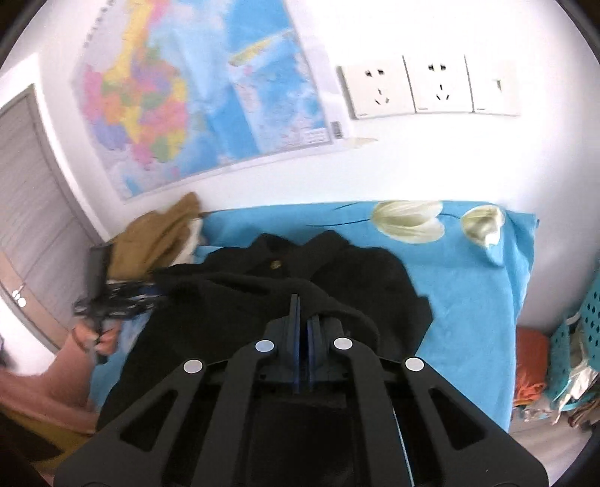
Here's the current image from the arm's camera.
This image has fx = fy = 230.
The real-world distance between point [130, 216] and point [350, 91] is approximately 101.6 centimeters.
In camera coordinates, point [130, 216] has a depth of 83.7 centimeters.
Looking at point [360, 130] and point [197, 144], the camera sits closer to point [360, 130].
